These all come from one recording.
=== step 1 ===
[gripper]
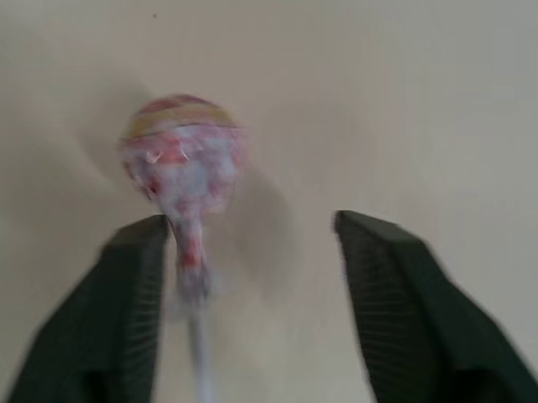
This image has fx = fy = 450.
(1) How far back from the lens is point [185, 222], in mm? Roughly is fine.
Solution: About 97 mm.
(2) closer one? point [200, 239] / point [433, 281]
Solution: Point [433, 281].
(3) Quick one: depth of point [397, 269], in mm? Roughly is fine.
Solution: About 74 mm.
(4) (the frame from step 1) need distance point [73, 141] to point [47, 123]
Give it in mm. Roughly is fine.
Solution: About 8 mm.
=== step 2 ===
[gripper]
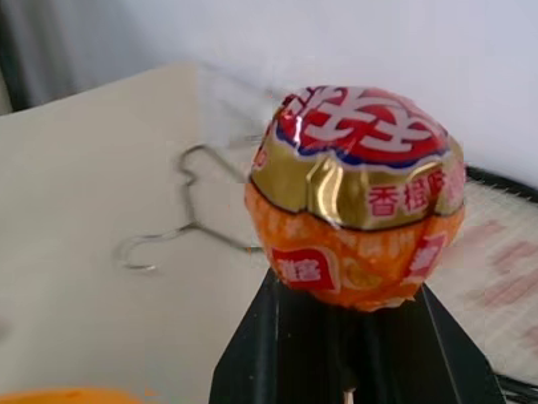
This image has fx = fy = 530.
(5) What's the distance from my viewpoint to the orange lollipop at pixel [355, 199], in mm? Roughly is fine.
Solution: About 60 mm.
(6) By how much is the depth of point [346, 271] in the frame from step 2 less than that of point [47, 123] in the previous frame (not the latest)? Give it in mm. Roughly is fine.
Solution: 46 mm.
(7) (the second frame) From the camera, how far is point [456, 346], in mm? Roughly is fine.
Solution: About 64 mm.
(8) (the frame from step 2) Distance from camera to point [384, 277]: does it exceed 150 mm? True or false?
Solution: False.
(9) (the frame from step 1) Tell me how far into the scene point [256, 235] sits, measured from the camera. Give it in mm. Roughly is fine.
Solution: About 116 mm.
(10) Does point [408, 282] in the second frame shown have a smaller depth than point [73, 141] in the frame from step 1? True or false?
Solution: True.
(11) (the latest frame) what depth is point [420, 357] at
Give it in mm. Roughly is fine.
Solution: About 63 mm.
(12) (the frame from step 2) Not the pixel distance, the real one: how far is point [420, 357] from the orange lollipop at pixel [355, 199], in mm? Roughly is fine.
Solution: About 21 mm.
